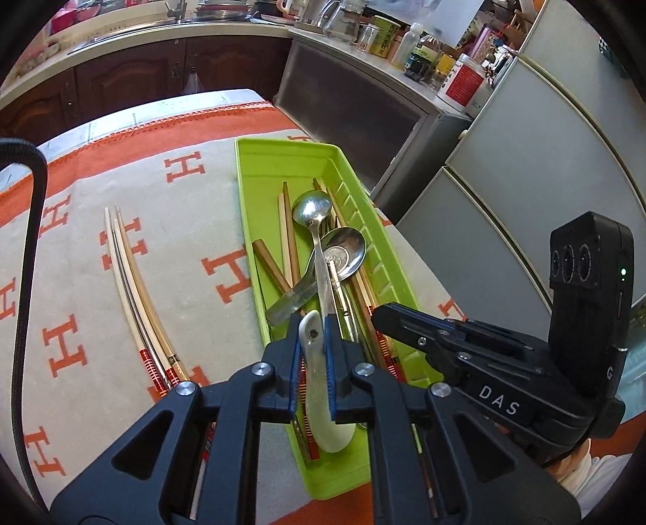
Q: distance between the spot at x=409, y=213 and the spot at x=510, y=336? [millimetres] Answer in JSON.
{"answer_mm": 545}

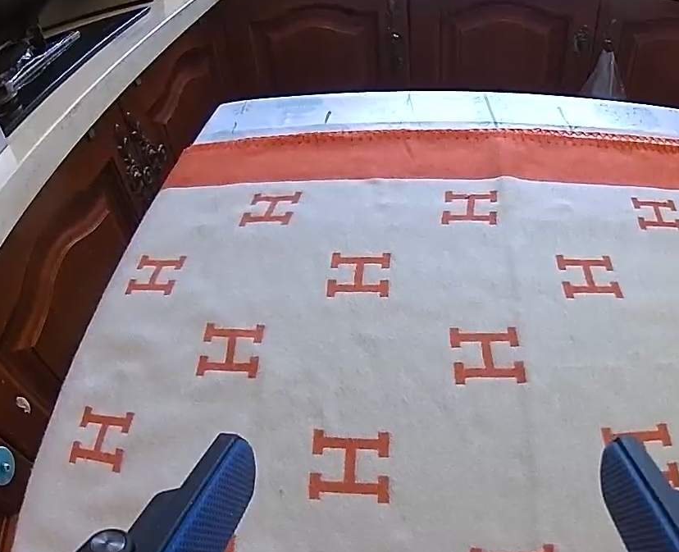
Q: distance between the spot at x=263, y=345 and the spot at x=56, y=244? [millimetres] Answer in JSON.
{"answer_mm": 311}

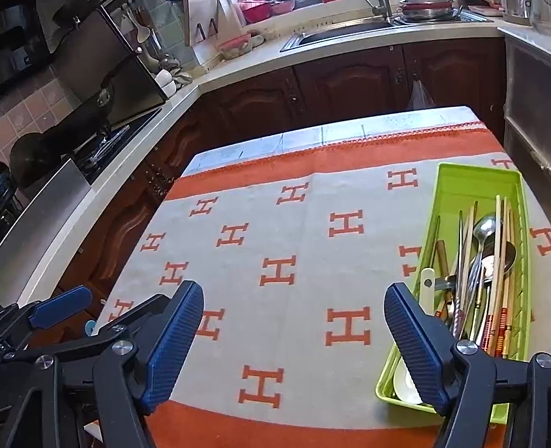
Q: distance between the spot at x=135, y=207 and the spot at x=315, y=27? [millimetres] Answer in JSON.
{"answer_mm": 1179}

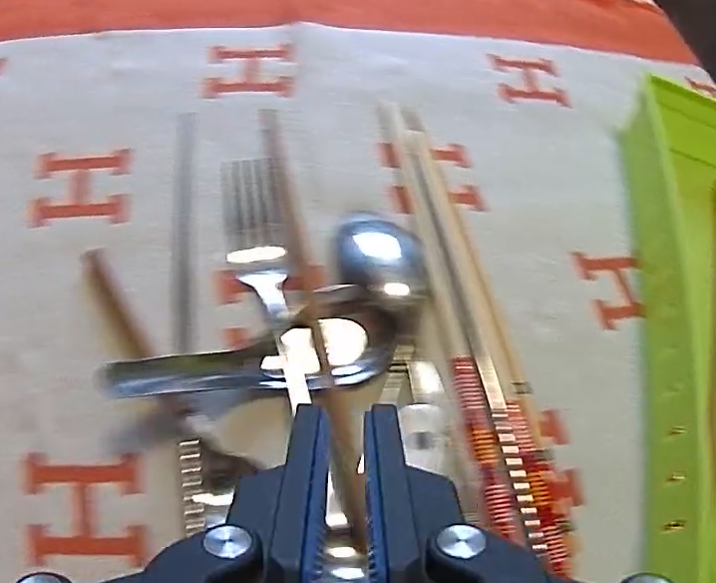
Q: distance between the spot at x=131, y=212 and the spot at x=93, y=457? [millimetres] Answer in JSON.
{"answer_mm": 114}

